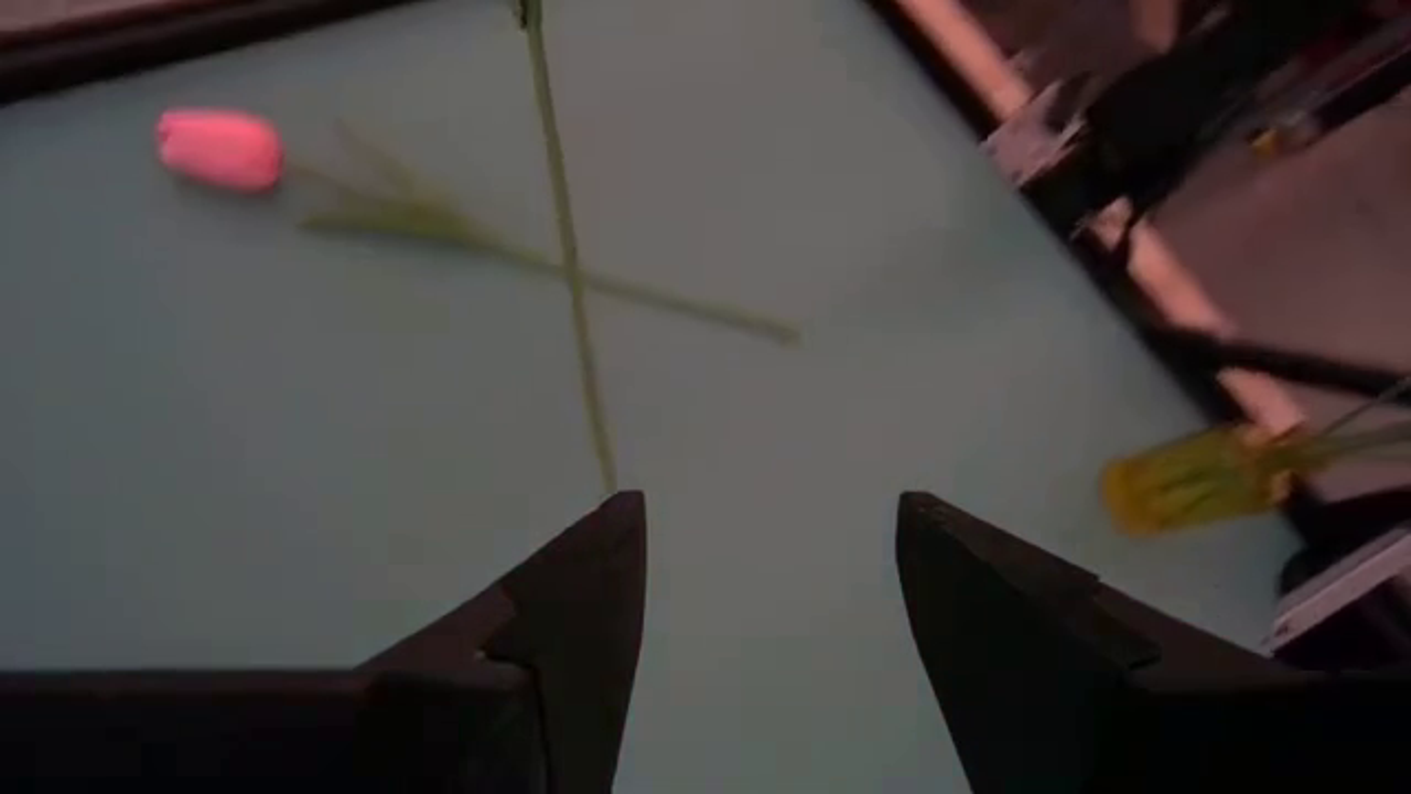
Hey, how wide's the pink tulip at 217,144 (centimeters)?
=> Around 3.4 centimeters, I'd say.
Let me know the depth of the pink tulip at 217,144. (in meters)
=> Maybe 0.323 meters.
